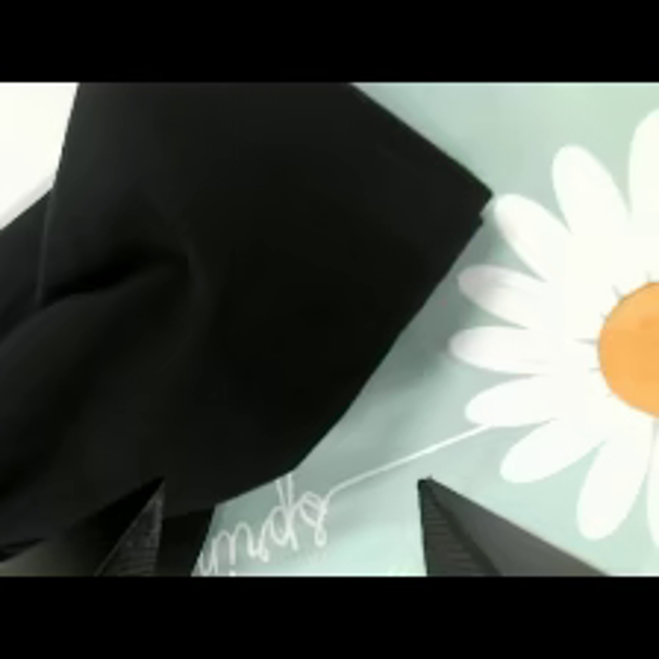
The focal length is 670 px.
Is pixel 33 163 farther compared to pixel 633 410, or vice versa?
pixel 33 163

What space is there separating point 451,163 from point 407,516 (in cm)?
12.2

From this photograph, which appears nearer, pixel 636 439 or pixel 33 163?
pixel 636 439

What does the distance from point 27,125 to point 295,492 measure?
18.4 cm

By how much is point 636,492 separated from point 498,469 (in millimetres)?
40

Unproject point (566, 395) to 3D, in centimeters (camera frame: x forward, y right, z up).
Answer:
(20.4, 8.5, -0.9)

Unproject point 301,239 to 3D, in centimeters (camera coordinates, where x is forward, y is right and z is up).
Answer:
(22.2, 0.5, 4.2)

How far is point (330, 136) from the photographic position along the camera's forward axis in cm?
20.7

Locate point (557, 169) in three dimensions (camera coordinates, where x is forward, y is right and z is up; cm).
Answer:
(18.9, 7.6, 5.5)

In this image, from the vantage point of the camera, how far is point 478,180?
195mm

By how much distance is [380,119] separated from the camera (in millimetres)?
200

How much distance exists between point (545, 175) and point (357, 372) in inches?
3.37

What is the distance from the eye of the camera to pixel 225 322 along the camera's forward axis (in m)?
0.24

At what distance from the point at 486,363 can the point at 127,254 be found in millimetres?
125

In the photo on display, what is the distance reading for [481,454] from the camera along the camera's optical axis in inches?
8.73

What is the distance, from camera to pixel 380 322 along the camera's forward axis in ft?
0.73

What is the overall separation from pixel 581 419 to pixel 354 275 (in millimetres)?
83

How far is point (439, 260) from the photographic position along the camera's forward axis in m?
0.21

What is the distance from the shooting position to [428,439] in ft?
0.75

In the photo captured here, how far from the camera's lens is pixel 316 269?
22.4 cm
